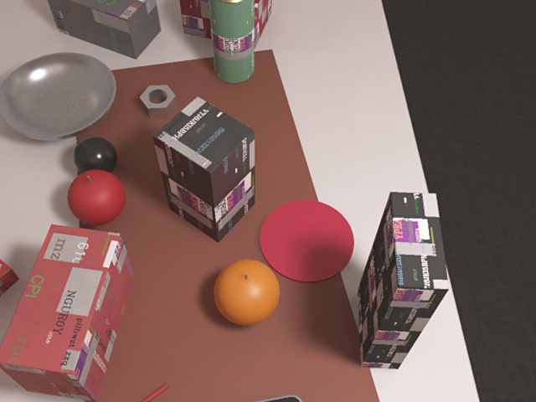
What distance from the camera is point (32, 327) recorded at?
491mm

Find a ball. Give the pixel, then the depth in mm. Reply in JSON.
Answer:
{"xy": [95, 155], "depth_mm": 642}

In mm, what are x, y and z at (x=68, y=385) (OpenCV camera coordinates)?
(-172, 159, 502)

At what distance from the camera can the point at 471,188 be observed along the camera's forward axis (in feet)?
5.566

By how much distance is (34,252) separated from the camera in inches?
24.69

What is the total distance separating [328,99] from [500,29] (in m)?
1.600

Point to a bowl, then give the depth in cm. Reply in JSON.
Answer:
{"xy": [57, 95], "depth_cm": 74.5}

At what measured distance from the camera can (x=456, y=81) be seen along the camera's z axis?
6.359 feet

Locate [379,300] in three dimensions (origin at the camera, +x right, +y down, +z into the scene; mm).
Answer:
(92, 81, 479)

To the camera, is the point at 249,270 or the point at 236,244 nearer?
the point at 249,270

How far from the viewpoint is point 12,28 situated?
2.705 feet

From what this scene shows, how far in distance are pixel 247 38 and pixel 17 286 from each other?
385 millimetres

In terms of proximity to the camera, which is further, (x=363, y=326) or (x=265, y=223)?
(x=265, y=223)

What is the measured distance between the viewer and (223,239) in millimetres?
636

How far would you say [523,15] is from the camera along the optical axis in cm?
213.2

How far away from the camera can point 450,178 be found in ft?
5.628

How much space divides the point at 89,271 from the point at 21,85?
1.096 feet

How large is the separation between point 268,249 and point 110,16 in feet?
1.224

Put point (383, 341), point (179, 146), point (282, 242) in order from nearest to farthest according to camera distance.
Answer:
point (383, 341), point (179, 146), point (282, 242)
